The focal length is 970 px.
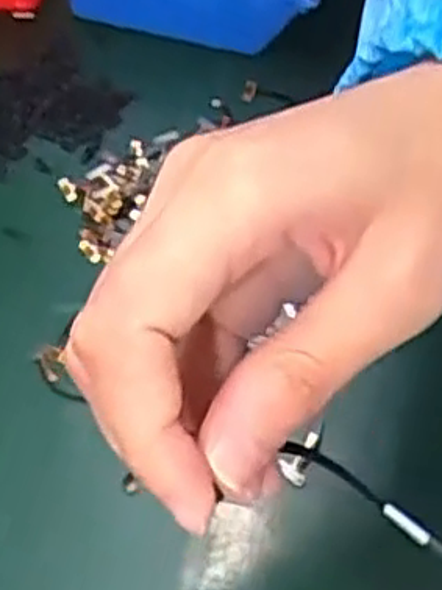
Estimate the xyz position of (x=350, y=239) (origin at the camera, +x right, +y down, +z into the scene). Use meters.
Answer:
(0.026, -0.011, 0.196)

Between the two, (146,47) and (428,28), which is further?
(146,47)

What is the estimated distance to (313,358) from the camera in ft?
0.632

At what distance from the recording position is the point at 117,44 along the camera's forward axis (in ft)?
1.491

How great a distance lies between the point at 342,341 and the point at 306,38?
0.243m

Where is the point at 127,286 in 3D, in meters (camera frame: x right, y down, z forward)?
(-0.017, -0.002, 0.175)

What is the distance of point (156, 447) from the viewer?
17.7cm

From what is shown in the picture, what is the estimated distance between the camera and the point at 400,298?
19.3cm

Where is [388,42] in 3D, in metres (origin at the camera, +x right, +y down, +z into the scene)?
(0.041, -0.061, 0.232)

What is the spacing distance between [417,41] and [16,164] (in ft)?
0.773

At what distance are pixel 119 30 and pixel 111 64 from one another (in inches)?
0.76

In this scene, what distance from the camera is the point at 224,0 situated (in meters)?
0.414

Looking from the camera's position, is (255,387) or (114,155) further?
(114,155)

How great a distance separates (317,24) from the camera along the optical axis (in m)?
0.398

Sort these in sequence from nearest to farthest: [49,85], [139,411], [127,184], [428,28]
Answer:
[139,411]
[428,28]
[127,184]
[49,85]

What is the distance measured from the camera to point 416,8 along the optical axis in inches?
9.30

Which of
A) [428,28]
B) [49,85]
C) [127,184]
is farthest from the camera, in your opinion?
[49,85]

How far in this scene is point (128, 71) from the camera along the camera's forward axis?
442 millimetres

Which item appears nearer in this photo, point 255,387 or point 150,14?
point 255,387

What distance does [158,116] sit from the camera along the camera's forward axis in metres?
0.419

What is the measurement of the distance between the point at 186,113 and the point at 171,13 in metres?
0.054

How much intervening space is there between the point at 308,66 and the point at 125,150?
0.287 feet
